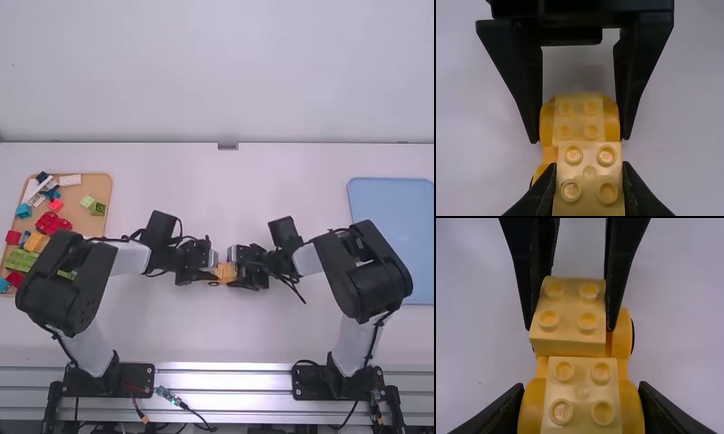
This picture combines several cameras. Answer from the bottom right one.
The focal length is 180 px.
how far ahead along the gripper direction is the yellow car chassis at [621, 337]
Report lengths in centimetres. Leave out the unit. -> 1.6
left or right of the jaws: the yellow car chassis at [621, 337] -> right
